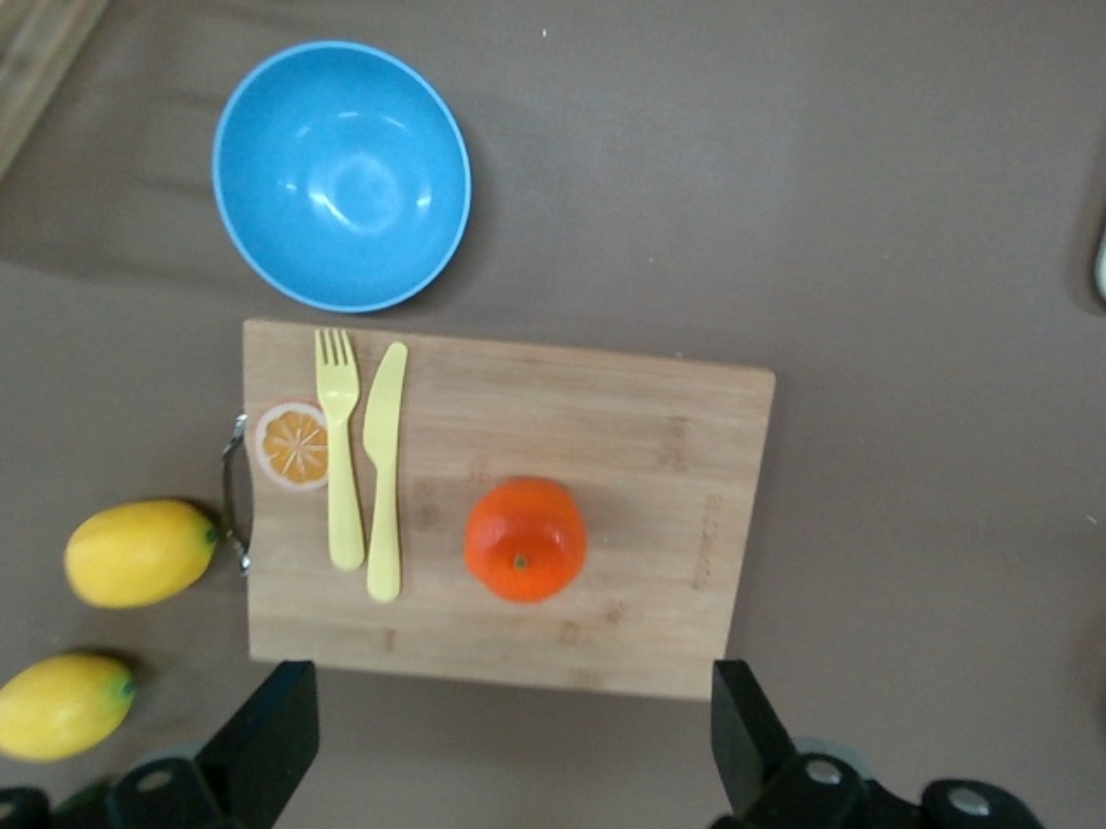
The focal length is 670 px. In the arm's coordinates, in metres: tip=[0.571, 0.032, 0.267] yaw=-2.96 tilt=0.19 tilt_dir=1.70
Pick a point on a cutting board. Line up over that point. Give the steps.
Cutting board: at (654, 439)
Where the gripper would land: (545, 403)
Gap right in the picture ≈ 0.069 m
Gap up in the picture ≈ -0.025 m
Picture right, in the arm's axes = (cos(yaw), sin(yaw)) = (cos(-2.96), sin(-2.96)) = (-0.984, -0.181)
Picture up, in the arm's axes = (-sin(yaw), cos(yaw)) = (0.181, -0.984)
Move = gap right × picture right + gap up × picture up = 0.069 × (-0.984, -0.181) + (-0.025) × (0.181, -0.984) = (-0.072, 0.012) m
Target = tip + move = (0.571, 0.032) + (-0.072, 0.012) = (0.499, 0.044) m
Length of the move = √((-0.072)² + 0.012²) = 0.073 m
Lined up already (within 0.02 m)? 0.073 ≥ 0.02, so no
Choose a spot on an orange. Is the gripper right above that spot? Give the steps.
Orange: at (524, 536)
Where the gripper would land: (545, 403)
Gap right in the picture ≈ -0.013 m
Gap up in the picture ≈ -0.064 m
Picture right, in the arm's axes = (cos(yaw), sin(yaw)) = (cos(-2.96), sin(-2.96)) = (-0.984, -0.181)
Picture up, in the arm's axes = (-sin(yaw), cos(yaw)) = (0.181, -0.984)
Move = gap right × picture right + gap up × picture up = -0.013 × (-0.984, -0.181) + (-0.064) × (0.181, -0.984) = (0.001, 0.065) m
Target = tip + move = (0.571, 0.032) + (0.001, 0.065) = (0.572, 0.097) m
Length of the move = √(0.001² + 0.065²) = 0.065 m
Lined up (within 0.02 m)? 0.065 ≥ 0.02, so no
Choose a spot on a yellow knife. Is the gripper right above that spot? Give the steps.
Yellow knife: at (386, 396)
Where the gripper would land: (545, 403)
Gap right in the picture ≈ -0.099 m
Gap up in the picture ≈ 0.007 m
Picture right, in the arm's axes = (cos(yaw), sin(yaw)) = (cos(-2.96), sin(-2.96)) = (-0.984, -0.181)
Picture up, in the arm's axes = (-sin(yaw), cos(yaw)) = (0.181, -0.984)
Move = gap right × picture right + gap up × picture up = -0.099 × (-0.984, -0.181) + 0.007 × (0.181, -0.984) = (0.099, 0.011) m
Target = tip + move = (0.571, 0.032) + (0.099, 0.011) = (0.670, 0.043) m
Length of the move = √(0.099² + 0.011²) = 0.100 m
Lined up (within 0.02 m)? 0.100 ≥ 0.02, so no
